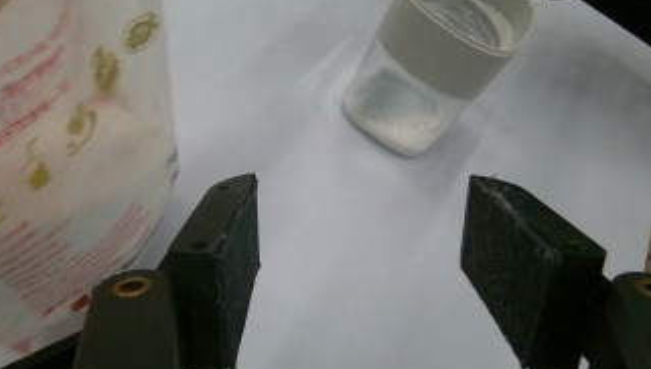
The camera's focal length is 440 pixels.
Between the surface at (416, 49) and the surface at (495, 313), the greater distance from the camera belongs to the surface at (416, 49).
From the lens, the surface at (556, 219) is about 8.3cm away.
Measured from the camera, the closer of the surface at (132, 294) and the surface at (396, 80) is the surface at (132, 294).
The surface at (63, 351) has a depth from the camera of 6.6cm.
The surface at (536, 299) is at a depth of 7.6cm.
